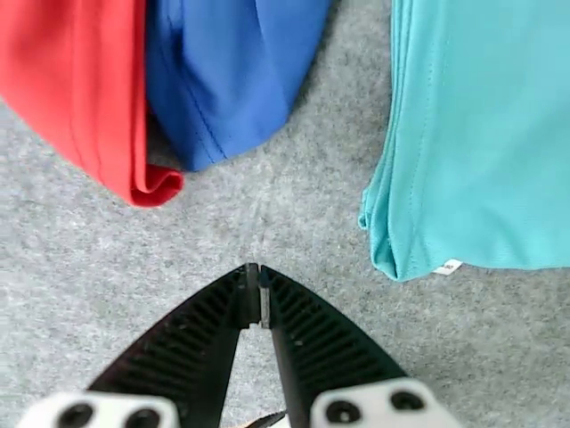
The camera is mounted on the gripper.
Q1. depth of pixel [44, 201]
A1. The distance between the lens and pixel [44, 201] is 19.5 cm.

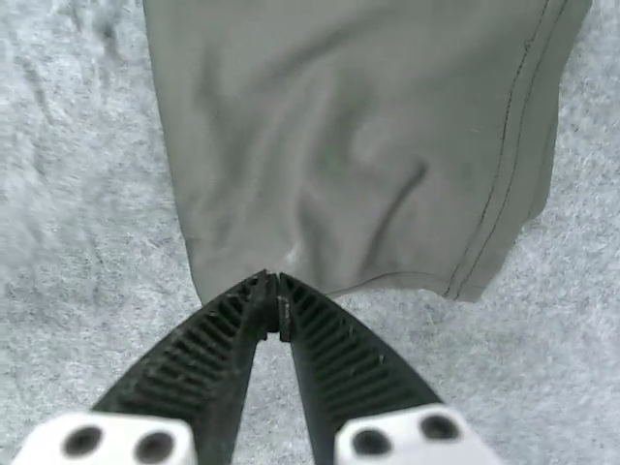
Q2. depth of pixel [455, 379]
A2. The distance between the lens and pixel [455, 379] is 26.7 cm.

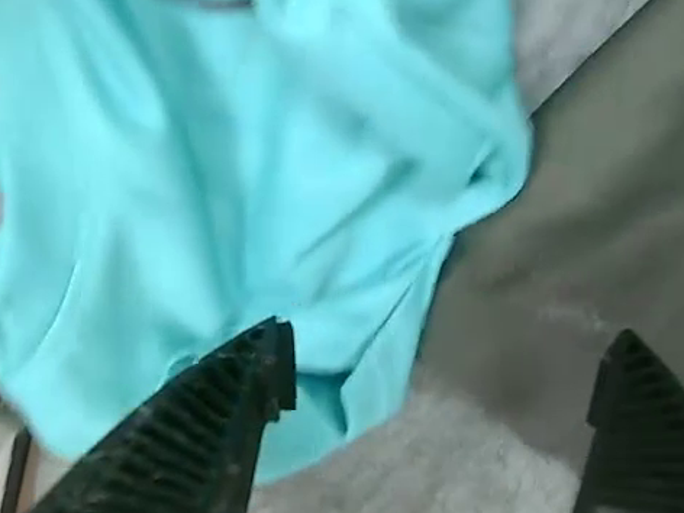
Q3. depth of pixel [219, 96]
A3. The distance between the lens and pixel [219, 96] is 18.2 cm.

